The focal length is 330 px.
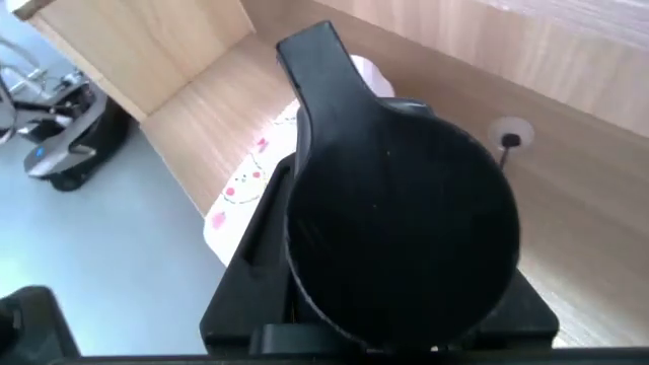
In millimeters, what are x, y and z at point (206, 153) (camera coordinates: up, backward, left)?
(55, -627, 221)

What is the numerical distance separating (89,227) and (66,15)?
4.435 ft

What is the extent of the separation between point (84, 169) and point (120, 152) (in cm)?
19.9

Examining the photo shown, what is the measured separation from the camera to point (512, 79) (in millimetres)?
491

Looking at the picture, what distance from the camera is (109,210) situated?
161.9 cm

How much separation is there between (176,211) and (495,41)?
1.43m

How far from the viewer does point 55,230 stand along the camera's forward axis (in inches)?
64.47

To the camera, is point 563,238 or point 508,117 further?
point 508,117

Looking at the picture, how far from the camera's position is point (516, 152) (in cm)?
44.8

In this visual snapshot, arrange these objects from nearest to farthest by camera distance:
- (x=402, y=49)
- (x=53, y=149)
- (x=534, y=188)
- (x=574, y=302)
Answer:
(x=574, y=302), (x=534, y=188), (x=402, y=49), (x=53, y=149)

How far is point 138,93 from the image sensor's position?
0.68 m

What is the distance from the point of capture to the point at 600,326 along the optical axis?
1.086ft

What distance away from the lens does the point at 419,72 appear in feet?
1.88

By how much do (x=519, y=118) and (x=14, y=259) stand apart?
85.13 inches

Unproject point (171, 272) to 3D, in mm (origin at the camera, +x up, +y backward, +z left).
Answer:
(-365, -1351, 618)

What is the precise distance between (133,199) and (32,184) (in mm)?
790

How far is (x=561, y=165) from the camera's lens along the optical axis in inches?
16.66

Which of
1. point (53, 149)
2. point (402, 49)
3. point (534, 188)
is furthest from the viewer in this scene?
point (53, 149)

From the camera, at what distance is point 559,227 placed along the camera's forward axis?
1.271 feet

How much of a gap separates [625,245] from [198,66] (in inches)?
30.62

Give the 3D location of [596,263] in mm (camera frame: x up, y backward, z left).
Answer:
(-87, -360, -298)

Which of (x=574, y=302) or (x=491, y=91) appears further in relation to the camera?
(x=491, y=91)

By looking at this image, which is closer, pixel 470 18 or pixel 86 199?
pixel 470 18
